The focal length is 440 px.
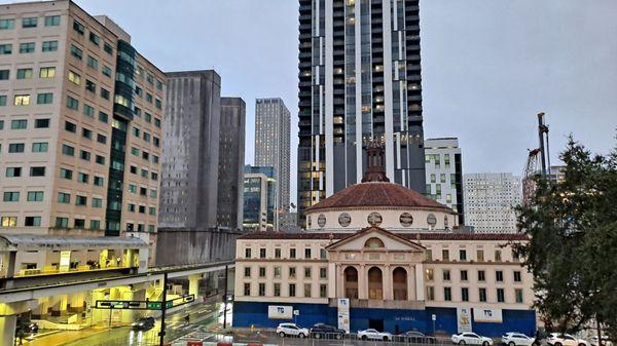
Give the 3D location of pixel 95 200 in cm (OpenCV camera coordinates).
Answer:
(-3211, 418, 6581)

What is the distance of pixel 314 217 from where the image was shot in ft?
238

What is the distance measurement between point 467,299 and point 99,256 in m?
53.3

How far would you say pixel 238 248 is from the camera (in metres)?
63.3

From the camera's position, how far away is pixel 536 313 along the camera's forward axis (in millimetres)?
55156

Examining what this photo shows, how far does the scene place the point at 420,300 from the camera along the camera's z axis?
183 feet

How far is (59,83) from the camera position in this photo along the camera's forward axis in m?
58.9

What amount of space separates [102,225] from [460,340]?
53.2 metres

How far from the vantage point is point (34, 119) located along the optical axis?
5884 centimetres

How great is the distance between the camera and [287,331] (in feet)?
181

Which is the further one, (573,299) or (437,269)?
(437,269)

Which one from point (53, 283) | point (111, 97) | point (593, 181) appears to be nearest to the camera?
point (593, 181)

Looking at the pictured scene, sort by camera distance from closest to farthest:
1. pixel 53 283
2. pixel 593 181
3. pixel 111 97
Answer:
pixel 593 181 → pixel 53 283 → pixel 111 97

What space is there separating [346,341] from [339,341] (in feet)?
2.39

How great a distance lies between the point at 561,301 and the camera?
2956 centimetres

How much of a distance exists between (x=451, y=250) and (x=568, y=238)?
92.2 ft

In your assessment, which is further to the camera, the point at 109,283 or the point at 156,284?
the point at 156,284

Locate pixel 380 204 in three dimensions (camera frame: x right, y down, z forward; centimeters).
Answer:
(1129, 497, 6812)

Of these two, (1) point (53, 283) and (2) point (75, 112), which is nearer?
(1) point (53, 283)

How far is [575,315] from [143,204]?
225 ft

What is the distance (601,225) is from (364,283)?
3671 centimetres

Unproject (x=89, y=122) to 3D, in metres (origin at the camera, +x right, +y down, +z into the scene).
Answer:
(-32.32, -7.45, 64.69)

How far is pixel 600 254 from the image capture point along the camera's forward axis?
920 inches
